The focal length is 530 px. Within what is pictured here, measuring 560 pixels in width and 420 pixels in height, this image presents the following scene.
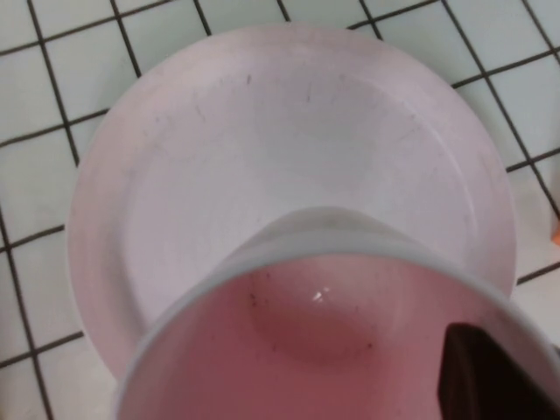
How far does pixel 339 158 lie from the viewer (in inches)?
11.66

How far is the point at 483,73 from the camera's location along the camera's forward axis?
1.034ft

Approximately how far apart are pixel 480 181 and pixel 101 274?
0.683 feet

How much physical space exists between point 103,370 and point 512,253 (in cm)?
22.0

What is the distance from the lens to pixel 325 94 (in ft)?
0.995

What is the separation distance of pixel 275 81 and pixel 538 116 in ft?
0.504

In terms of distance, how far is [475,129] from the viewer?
0.952 ft

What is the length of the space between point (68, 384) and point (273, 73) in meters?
0.201

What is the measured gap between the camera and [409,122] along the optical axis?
0.299 meters

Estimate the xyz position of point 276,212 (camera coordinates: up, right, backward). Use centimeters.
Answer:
(0.2, 0.2, -29.0)

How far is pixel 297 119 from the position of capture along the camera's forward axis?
301 millimetres

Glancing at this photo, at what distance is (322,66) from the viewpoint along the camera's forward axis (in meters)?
0.304

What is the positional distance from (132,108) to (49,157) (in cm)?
5.6

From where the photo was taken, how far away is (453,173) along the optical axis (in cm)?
29.3

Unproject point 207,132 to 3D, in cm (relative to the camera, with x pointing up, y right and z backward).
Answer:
(4.7, -3.7, -30.0)

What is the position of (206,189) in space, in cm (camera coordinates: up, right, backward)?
(1.5, -3.7, -29.3)

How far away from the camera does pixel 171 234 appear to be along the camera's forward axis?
28.8 cm

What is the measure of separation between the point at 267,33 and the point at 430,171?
0.120 m
